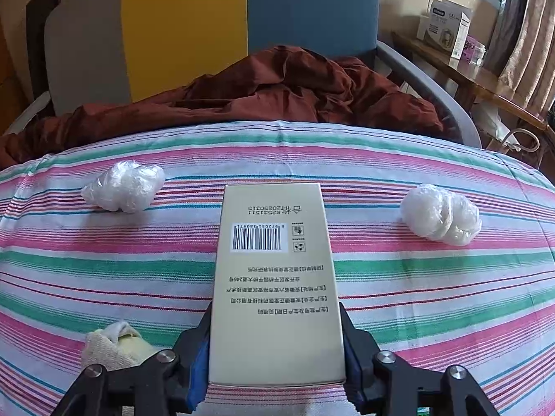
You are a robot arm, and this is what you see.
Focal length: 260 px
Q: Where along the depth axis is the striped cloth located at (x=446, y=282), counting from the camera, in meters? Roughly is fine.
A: Roughly 0.16 meters.
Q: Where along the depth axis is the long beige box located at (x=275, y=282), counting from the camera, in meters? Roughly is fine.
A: Roughly 0.10 meters.
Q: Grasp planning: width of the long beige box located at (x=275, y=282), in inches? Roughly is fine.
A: Roughly 2 inches.
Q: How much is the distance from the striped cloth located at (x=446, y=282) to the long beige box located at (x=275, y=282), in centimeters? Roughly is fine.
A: Roughly 14 centimeters.
